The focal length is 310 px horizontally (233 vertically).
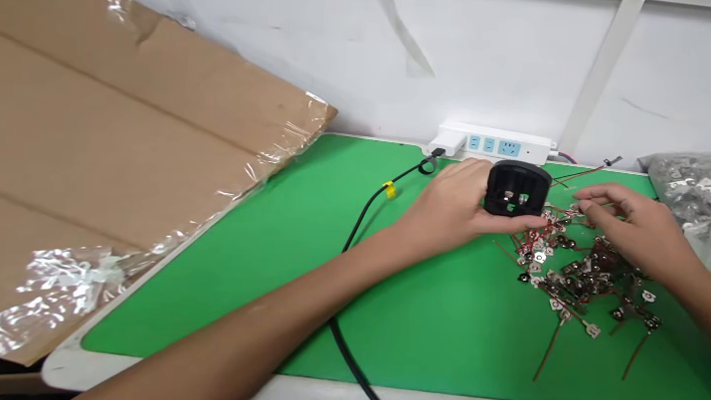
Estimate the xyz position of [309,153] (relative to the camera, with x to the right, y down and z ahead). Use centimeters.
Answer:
(-6.5, -9.1, 53.1)

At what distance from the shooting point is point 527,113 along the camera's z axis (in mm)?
411

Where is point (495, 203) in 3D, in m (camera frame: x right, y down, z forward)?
(0.121, 0.010, 0.280)

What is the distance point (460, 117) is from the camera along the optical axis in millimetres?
467

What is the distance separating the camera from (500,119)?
0.439 metres

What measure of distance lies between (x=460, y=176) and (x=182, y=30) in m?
0.417

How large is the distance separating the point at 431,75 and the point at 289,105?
0.633 ft

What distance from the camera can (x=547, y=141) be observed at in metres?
0.402

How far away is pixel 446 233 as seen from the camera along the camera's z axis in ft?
0.960

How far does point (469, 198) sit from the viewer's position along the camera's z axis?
0.902 feet

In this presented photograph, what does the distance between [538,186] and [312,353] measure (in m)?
0.258

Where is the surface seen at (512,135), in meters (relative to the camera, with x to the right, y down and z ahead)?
(0.217, -0.119, 0.421)

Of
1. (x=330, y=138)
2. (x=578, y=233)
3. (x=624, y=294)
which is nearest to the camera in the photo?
(x=624, y=294)

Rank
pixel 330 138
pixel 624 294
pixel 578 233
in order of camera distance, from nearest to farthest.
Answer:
pixel 624 294 → pixel 578 233 → pixel 330 138

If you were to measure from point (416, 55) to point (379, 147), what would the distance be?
0.198 meters

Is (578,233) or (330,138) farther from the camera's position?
(330,138)

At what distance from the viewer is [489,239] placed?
361 millimetres

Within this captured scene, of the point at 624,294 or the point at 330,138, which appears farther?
the point at 330,138

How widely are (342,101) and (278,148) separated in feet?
0.488

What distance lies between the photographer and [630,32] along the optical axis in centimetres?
24.0

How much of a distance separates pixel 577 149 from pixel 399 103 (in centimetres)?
31.5

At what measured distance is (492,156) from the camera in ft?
1.502
